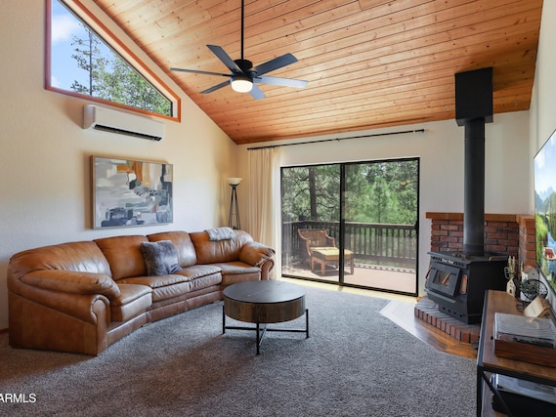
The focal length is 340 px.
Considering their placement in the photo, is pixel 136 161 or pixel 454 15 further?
pixel 136 161

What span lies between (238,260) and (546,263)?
12.4 ft

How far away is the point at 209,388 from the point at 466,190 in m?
3.15

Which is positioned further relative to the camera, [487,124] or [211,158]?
[211,158]

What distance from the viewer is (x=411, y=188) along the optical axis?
15.4ft

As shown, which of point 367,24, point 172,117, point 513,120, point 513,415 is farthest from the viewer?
point 172,117

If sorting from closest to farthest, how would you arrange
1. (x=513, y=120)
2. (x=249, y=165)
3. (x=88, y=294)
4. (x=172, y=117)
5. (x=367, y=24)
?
(x=88, y=294) < (x=367, y=24) < (x=513, y=120) < (x=172, y=117) < (x=249, y=165)

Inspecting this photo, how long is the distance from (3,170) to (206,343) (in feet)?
8.56

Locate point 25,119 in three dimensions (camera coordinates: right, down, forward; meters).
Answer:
(-2.59, -0.91, 3.47)

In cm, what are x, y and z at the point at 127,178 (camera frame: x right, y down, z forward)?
(-196, -39, 439)

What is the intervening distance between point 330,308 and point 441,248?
5.28 ft

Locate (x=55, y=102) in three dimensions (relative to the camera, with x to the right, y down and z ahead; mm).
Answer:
(-2451, -1171, 3717)

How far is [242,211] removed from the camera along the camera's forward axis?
20.6 feet

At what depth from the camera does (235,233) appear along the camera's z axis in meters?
5.21

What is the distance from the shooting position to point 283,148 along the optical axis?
18.9 feet

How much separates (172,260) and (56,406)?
83.1 inches

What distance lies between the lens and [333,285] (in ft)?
17.5

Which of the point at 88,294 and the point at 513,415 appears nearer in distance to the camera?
the point at 513,415

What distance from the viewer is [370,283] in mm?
5092

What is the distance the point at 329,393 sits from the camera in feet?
7.49

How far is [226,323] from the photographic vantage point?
3586 mm

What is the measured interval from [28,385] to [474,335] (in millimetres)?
3595

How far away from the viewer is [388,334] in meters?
3.29
